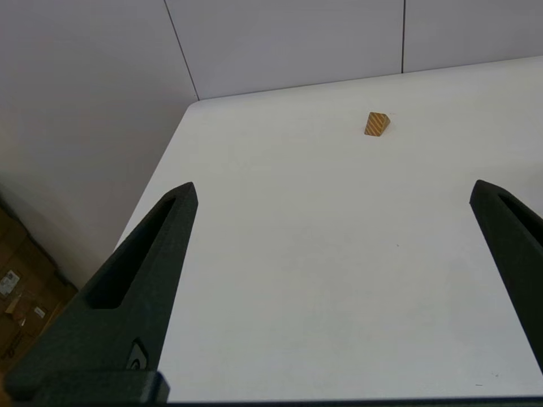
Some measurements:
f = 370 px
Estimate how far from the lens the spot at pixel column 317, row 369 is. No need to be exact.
Approximately 11 inches
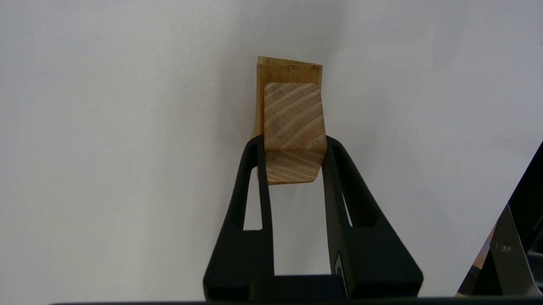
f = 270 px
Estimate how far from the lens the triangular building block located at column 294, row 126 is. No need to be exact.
Approximately 5 inches
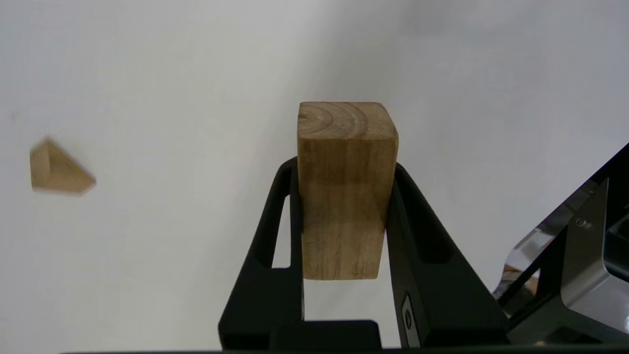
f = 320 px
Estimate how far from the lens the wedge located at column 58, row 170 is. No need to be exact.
Approximately 10 inches
